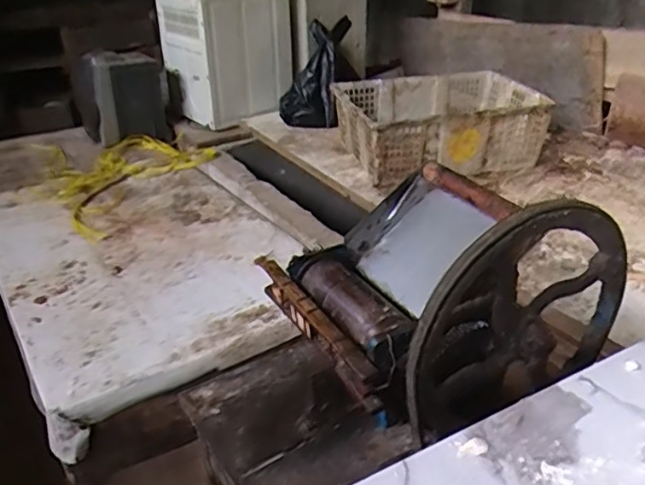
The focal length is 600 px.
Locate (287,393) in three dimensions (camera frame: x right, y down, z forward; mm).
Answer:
(-48, 204, 811)

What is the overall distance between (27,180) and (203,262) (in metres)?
0.685

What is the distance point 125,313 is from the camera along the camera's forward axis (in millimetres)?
1017

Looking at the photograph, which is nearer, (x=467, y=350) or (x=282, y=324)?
(x=467, y=350)

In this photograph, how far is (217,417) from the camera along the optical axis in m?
0.791

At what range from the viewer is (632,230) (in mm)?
1209

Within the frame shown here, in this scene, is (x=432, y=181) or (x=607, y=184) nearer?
(x=432, y=181)

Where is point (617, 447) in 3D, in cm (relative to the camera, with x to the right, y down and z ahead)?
(21.6, 15.1, 44.0)

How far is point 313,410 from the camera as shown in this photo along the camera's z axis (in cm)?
75.5

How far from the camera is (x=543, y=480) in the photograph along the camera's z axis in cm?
41.6

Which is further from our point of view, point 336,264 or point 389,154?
point 389,154

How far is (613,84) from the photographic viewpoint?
1.661 m

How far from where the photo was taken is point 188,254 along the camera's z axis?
122.9cm

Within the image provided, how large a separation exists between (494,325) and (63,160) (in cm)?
147.7

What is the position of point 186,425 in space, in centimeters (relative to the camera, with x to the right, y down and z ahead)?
(-21.5, 28.9, 94.7)

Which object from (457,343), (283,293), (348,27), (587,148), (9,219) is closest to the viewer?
(457,343)

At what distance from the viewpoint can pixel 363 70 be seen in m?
2.122

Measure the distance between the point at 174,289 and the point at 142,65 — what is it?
96.5cm

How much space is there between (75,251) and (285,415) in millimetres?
680

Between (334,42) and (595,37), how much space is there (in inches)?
29.45

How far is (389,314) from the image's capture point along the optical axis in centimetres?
57.2

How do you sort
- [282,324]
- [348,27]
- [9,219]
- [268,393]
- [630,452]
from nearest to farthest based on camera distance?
1. [630,452]
2. [268,393]
3. [282,324]
4. [9,219]
5. [348,27]

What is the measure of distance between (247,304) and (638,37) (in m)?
1.288
